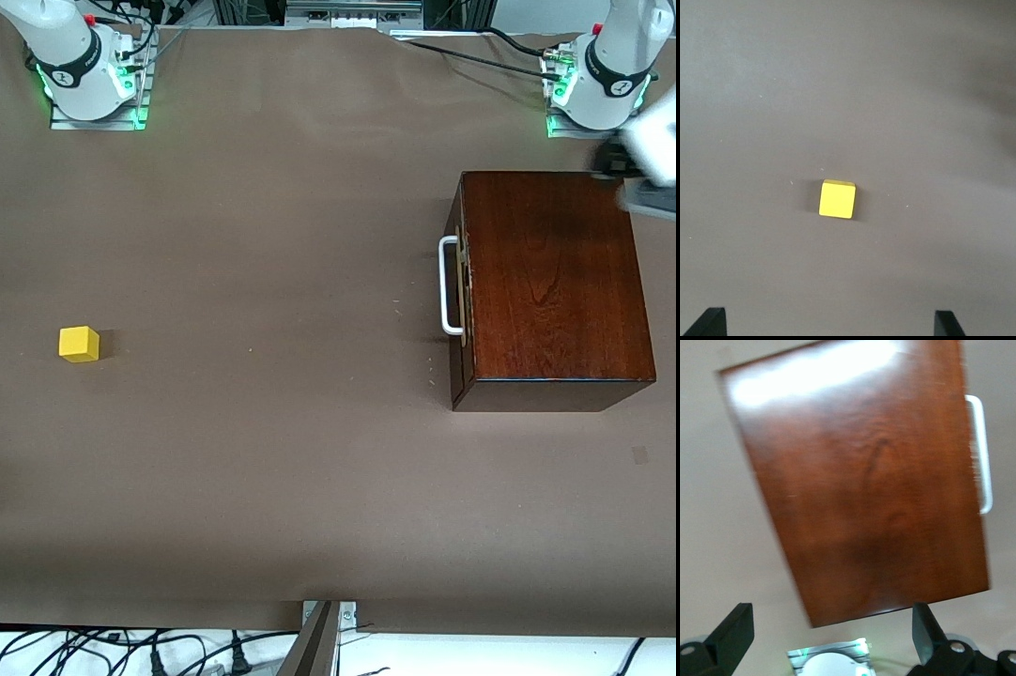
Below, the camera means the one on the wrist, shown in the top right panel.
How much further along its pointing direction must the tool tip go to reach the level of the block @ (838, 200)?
About 36.8 cm along the axis.

